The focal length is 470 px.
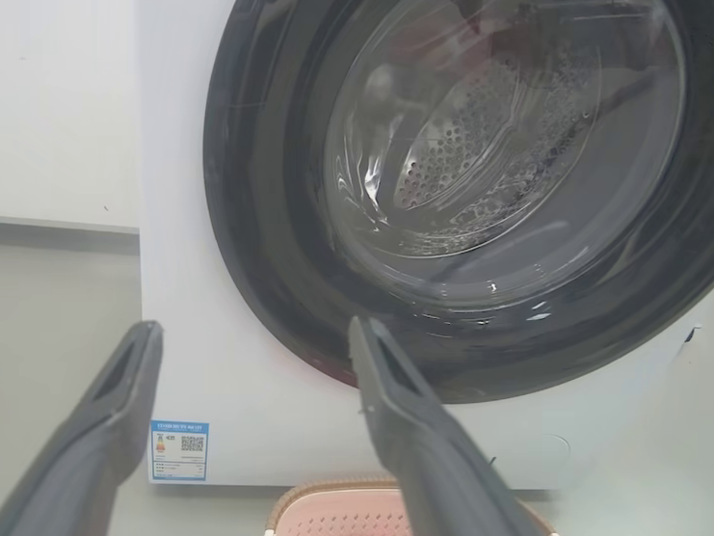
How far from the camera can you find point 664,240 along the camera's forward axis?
0.428 metres

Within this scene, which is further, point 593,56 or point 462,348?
point 462,348

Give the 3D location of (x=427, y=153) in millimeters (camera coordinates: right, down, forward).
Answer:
(58, -97, 429)

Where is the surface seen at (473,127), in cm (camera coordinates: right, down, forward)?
(9.5, -11.6, 42.7)

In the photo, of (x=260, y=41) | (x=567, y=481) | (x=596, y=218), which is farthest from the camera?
(x=567, y=481)

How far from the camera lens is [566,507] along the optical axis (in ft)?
2.353

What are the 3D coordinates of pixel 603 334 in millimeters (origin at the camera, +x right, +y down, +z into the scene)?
(225, 62, 477)

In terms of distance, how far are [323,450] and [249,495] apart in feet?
0.440

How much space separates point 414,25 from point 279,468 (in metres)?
0.487

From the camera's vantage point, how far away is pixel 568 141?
0.445 m

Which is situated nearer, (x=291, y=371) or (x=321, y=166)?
(x=321, y=166)

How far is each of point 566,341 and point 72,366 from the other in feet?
2.377

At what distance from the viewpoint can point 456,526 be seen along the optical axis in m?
0.063

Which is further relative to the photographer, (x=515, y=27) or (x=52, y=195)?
(x=52, y=195)

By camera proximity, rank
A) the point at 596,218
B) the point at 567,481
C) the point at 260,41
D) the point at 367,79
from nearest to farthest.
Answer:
the point at 260,41
the point at 367,79
the point at 596,218
the point at 567,481

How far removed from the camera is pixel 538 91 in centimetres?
41.9

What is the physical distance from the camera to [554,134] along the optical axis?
441 mm

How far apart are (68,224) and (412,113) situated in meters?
0.936

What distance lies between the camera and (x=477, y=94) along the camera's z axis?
0.412 metres

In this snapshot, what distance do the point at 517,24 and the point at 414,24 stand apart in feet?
0.262

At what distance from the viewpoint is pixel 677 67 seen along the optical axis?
39.8 cm

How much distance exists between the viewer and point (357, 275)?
43.6 centimetres

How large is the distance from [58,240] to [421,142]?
3.305 ft
